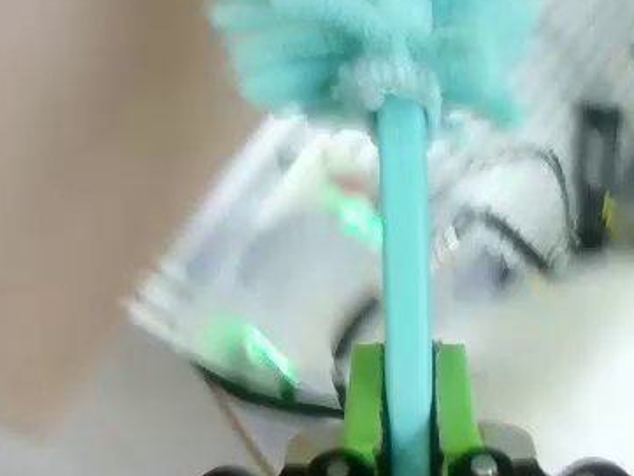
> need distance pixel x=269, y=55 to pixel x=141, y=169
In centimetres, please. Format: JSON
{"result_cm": 27.3}
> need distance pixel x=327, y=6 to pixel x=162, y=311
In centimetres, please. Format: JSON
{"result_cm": 32.9}
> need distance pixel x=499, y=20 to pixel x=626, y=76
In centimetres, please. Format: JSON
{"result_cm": 70.3}
